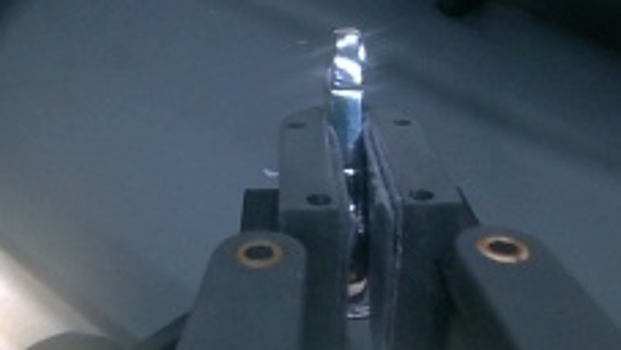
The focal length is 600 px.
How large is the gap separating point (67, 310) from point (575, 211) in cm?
13.8

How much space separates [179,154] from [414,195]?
0.110m

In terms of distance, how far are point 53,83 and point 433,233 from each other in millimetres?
154

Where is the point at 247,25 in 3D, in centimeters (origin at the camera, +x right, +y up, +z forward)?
(-2.1, 5.0, 19.7)

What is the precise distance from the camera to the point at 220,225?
16.6 cm

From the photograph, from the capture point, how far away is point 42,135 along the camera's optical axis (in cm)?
18.1

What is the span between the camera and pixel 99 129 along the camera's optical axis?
181 millimetres

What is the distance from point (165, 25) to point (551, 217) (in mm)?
135

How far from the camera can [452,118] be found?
0.584 feet

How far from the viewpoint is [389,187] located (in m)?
0.082

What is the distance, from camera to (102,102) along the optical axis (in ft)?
0.608

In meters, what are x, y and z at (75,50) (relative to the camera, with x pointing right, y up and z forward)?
(-0.080, 0.042, 0.195)

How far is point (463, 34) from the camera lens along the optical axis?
0.192m

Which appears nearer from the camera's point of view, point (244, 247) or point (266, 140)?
point (244, 247)

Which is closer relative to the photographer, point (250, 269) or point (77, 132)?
point (250, 269)

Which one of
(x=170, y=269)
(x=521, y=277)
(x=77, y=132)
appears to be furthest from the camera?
(x=77, y=132)

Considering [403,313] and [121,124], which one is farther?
[121,124]

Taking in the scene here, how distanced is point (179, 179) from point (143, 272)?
0.092ft

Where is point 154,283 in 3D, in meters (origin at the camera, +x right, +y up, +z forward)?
(-0.041, -0.028, 0.159)

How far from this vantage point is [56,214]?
0.169 m

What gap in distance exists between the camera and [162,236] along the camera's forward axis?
0.165m

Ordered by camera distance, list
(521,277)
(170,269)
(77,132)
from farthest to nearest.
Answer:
(77,132) > (170,269) > (521,277)
